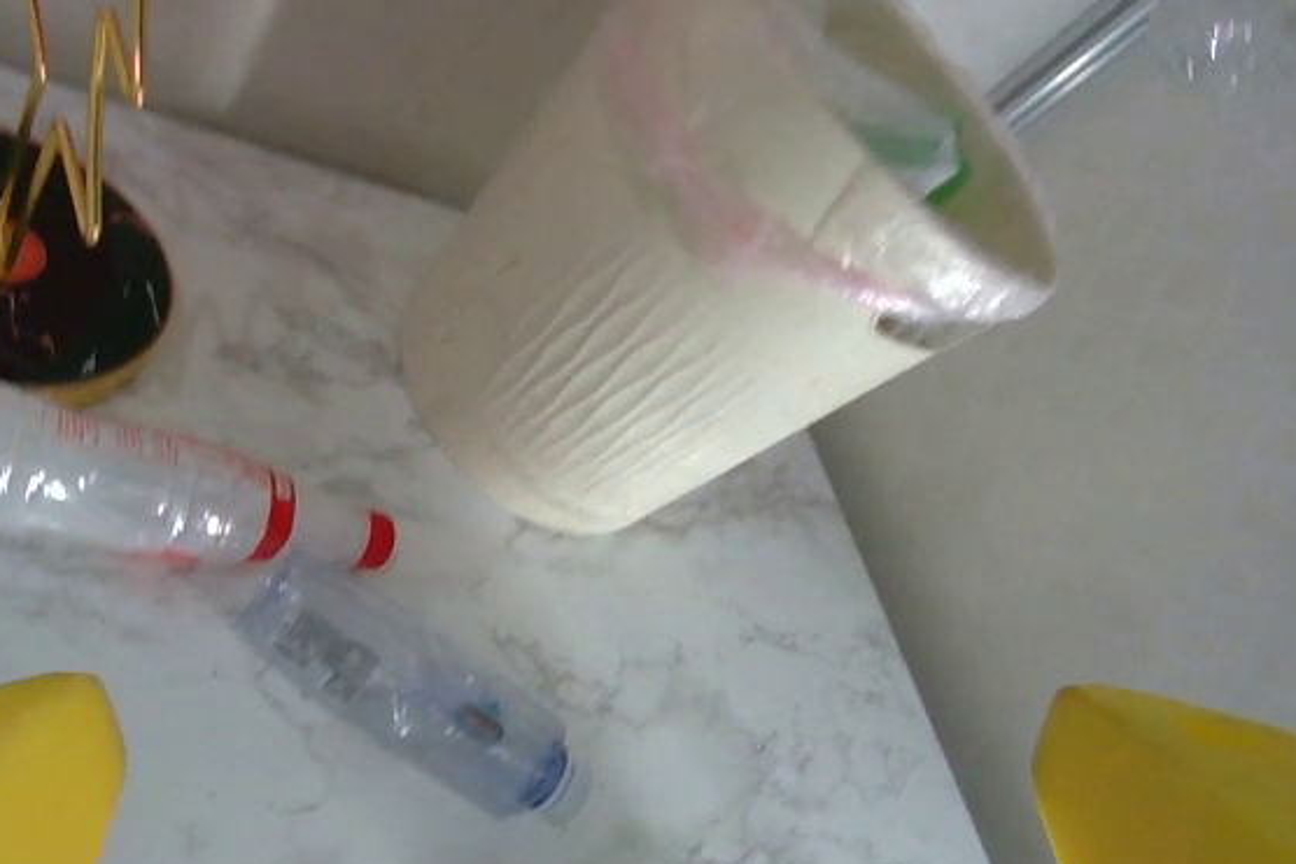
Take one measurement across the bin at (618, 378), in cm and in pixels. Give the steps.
Real span: about 36.6 cm
Edge pixels: (402, 333), (937, 49)
Span in pixels = sqrt((937 - 402)^2 + (333 - 49)^2) = 606 px
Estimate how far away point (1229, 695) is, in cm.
62.4
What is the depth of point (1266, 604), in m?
0.62
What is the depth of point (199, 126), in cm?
56.2
